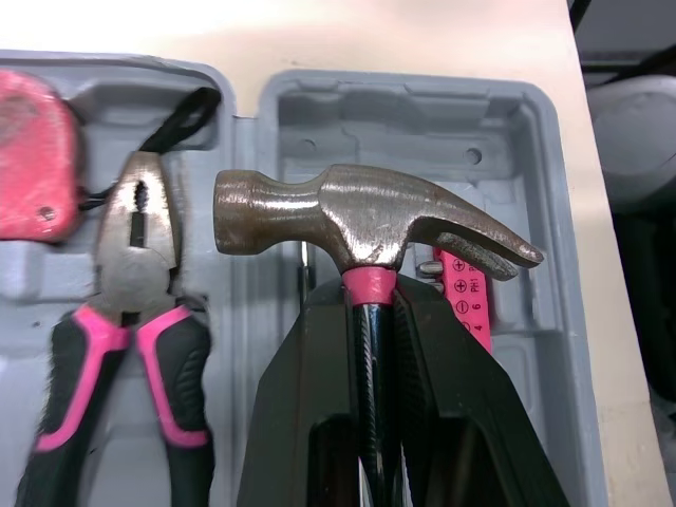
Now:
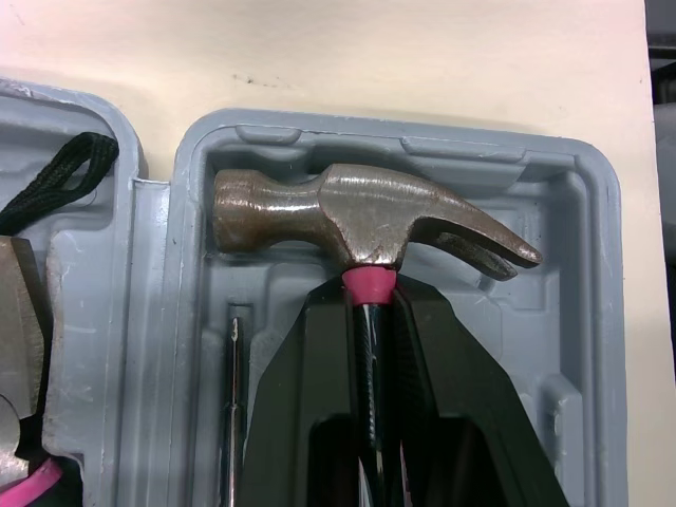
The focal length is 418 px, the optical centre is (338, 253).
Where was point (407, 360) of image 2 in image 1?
on the gripper
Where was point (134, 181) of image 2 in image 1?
[233, 116]
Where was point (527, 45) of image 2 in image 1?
[497, 34]
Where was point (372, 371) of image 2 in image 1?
on the gripper
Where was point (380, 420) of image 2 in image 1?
on the gripper
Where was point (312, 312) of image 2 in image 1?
on the gripper
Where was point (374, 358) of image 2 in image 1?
on the gripper
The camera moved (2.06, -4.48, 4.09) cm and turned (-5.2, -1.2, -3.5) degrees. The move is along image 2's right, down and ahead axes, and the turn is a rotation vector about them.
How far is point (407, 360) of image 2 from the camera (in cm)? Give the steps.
Same point in image 1: it moves with the camera, so can't triangulate
Depth by eye ≈ 7.3 cm
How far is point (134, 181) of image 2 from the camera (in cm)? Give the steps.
Same point in image 1: (233, 116)
Lens distortion: small
With the camera's turn undone = (233, 116) rotated by (5.2, 1.2, 3.5) degrees = (249, 67)
Disparity in x = 249 - 134 = 115 px
Pixels from centre = 249 - 338 = -89 px
Depth = (focal length · move right - pixels from centre · move ahead) / disparity = (418 · 2.06 - (-89) · 4.09) / 115 = (861.08 - (-364.01)) / 115 = 1225.09 / 115 = 10.7 cm
